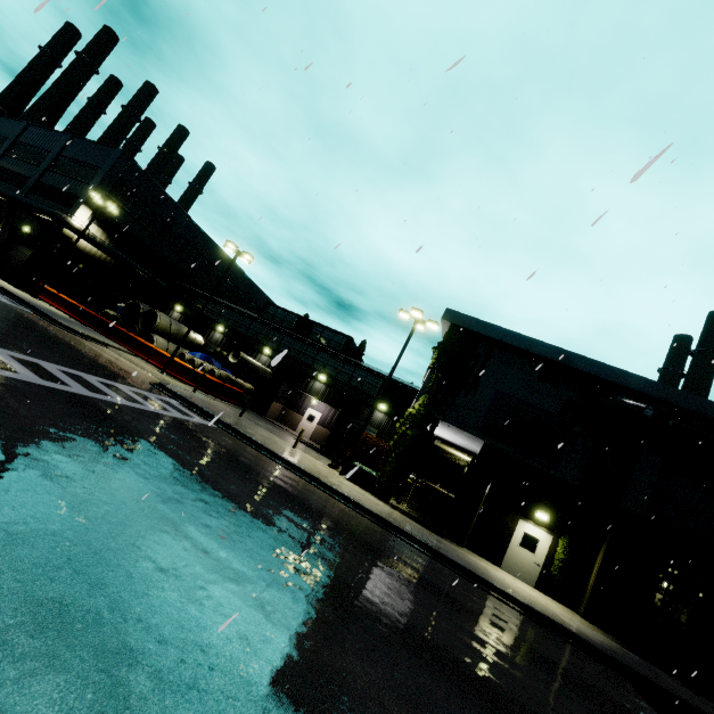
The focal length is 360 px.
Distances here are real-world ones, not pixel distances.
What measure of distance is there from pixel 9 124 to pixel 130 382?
4499cm

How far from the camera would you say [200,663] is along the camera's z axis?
3.54 meters

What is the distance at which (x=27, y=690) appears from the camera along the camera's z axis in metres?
2.57

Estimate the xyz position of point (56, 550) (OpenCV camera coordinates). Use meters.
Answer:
(-3.31, 2.13, 4.01)

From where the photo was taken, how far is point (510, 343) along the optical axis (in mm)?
18603

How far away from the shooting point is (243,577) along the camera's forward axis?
540 cm

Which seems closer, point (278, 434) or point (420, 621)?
point (420, 621)

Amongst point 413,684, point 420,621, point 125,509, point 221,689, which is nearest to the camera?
point 221,689

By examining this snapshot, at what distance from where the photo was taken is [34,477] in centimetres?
515

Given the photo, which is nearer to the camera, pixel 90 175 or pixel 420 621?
pixel 420 621

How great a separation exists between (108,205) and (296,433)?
2585cm

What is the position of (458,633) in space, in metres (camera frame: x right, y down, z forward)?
(2.09, 5.73, 7.53)

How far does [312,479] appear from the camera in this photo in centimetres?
1506

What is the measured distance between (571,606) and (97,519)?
18576 millimetres

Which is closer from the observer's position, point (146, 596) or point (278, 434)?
point (146, 596)

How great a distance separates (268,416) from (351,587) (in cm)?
2632

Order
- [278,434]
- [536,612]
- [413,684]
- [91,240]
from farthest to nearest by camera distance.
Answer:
1. [91,240]
2. [278,434]
3. [536,612]
4. [413,684]

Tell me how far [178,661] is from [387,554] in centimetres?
812

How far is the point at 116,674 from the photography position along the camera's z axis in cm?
300

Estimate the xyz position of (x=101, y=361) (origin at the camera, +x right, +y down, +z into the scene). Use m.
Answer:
(-12.28, 0.25, 17.54)

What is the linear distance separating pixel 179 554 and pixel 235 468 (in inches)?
240

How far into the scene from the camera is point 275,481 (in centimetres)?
1213

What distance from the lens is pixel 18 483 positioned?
484 centimetres
